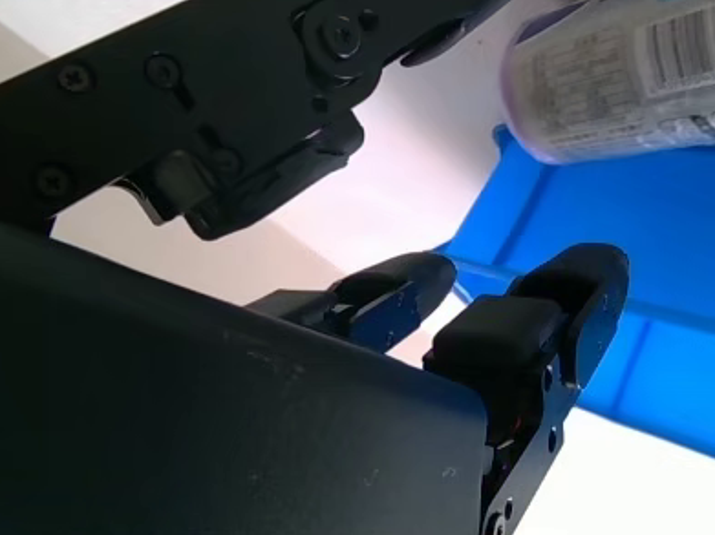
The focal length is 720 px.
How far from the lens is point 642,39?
0.174m

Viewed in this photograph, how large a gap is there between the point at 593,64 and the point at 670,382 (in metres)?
0.240

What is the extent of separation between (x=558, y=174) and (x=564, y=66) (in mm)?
90

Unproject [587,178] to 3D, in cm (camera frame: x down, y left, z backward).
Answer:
(-3.5, -9.1, -27.6)

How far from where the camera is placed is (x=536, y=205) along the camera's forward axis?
0.924 feet

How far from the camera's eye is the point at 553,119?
8.29 inches

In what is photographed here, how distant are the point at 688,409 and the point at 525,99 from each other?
22.7 centimetres

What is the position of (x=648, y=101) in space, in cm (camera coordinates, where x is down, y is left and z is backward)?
(-4.4, -7.7, -18.0)

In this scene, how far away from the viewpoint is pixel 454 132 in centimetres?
34.7

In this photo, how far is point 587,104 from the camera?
0.648 ft

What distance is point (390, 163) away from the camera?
0.422 meters

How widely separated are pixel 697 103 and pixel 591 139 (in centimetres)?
4.0

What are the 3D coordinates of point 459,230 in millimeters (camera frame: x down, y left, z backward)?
(-15, -43, -295)

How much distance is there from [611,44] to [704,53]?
2.8 centimetres

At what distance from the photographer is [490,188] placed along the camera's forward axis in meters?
0.299

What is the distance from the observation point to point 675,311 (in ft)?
0.743

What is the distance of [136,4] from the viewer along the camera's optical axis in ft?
1.388

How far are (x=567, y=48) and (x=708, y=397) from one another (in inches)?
9.48
